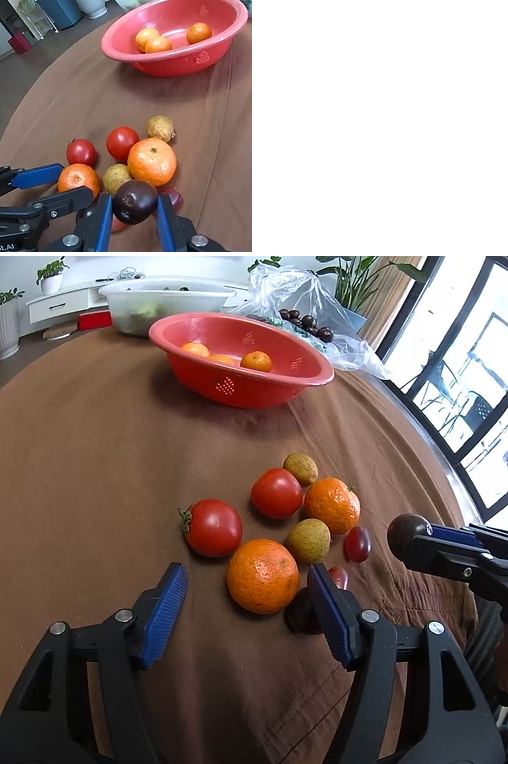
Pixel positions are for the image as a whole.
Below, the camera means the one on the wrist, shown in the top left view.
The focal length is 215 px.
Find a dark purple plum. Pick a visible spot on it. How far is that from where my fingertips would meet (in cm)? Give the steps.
Where the fingertips would meet: at (135, 204), depth: about 12.9 cm
Dark purple plum: at (135, 206), depth: about 11.2 cm
Ahead = object depth - fingertip depth = 11.2 - 12.9 = -1.7 cm
Right of the fingertips: about 0.0 cm
Down from the fingertips: about -0.4 cm
Total distance = sqrt(ahead^2 + right^2 + down^2) = sqrt((-1.7)^2 + 0.0^2 + (-0.4)^2) = 1.7 cm
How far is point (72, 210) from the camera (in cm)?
16.0
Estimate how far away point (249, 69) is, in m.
0.21
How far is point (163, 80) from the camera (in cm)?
25.8
